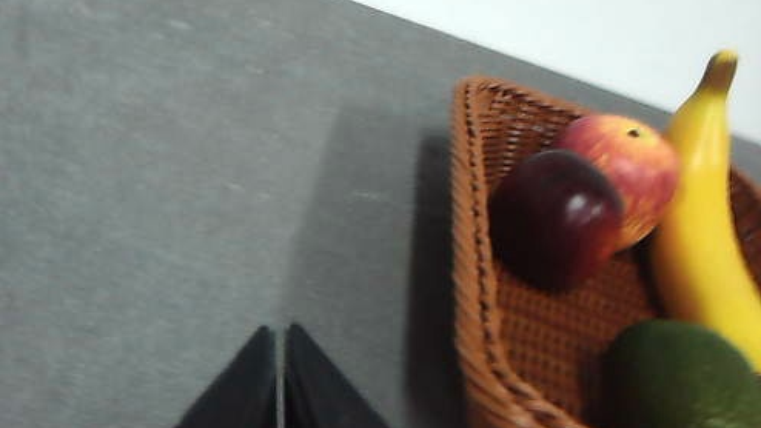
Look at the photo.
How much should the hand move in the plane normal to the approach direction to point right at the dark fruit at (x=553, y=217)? right 0.129 m, then down 0.064 m
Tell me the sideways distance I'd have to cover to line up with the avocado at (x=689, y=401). right 0.140 m
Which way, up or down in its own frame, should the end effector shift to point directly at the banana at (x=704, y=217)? down
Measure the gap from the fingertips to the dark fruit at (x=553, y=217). 0.247 m
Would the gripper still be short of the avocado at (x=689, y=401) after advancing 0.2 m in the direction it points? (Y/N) N
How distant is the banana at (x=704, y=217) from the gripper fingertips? 0.343 m
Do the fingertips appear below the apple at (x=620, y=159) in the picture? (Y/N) Y
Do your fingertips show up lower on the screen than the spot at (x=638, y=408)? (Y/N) N
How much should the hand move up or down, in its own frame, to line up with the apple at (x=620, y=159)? down 0.050 m
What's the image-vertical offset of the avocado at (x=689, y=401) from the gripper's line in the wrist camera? down 0.086 m
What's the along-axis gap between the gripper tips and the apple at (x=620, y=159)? 0.246 m
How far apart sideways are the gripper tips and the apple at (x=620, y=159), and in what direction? right 0.178 m
